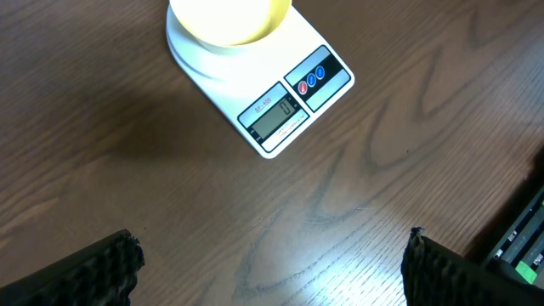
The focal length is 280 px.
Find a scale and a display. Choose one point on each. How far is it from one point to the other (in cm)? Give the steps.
Scale: at (273, 85), depth ≈ 32.0 cm
Display: at (280, 111), depth ≈ 31.9 cm
Difference across the image ≈ 3.2 cm
Depth difference = 32.0 - 31.9 = 0.1 cm
Straight-line distance = √(difference across the image² + depth difference²) = √(3.2² + 0.1²) = 3.2 cm
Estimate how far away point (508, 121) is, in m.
0.363
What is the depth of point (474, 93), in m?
0.365
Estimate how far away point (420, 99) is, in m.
0.357
